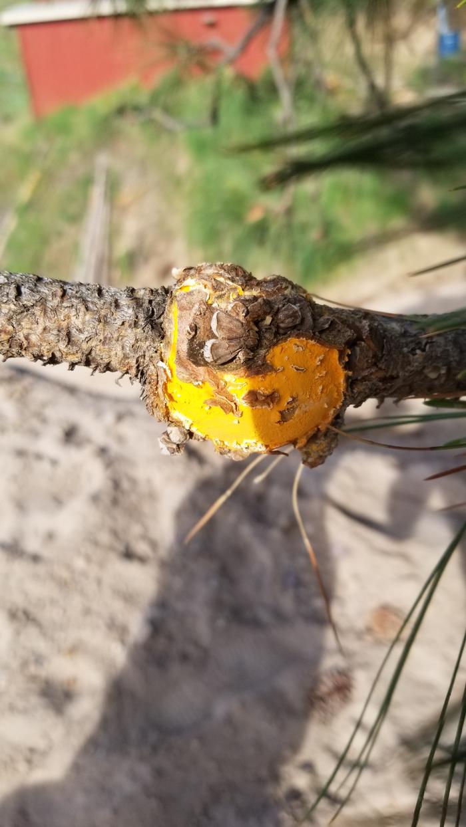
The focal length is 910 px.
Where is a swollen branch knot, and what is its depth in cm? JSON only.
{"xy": [243, 365], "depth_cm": 22.8}
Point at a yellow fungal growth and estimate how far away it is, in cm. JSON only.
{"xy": [255, 396], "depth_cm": 23.0}
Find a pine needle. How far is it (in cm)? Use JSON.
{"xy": [313, 554], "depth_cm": 28.5}
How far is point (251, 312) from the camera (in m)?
0.225
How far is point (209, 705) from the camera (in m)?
0.393
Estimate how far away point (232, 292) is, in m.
0.229
